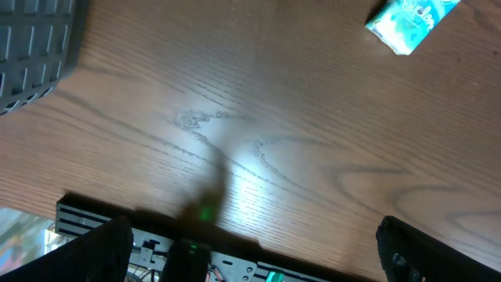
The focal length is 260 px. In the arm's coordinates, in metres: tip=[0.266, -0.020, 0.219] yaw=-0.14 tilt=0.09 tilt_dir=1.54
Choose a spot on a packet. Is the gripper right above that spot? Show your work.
Packet: at (408, 18)
Spot straight below the gripper: (253, 100)
Error right in the image ≈ 0.150 m
Error up in the image ≈ 0.091 m
Image right, in the arm's axes = (cos(yaw), sin(yaw)) = (cos(-0.14), sin(-0.14)) = (0.990, -0.140)
Image up, in the arm's axes = (-sin(yaw), cos(yaw)) = (0.140, 0.990)
Move = error right × image right + error up × image up = 0.150 × (0.990, -0.140) + 0.091 × (0.140, 0.990) = (0.161, 0.069) m
New position = tip + move = (0.266, -0.020) + (0.161, 0.069) = (0.427, 0.049) m
Length of the move = √(0.161² + 0.069²) = 0.175 m
Lined up (within 0.02 m)? 0.175 ≥ 0.02, so no
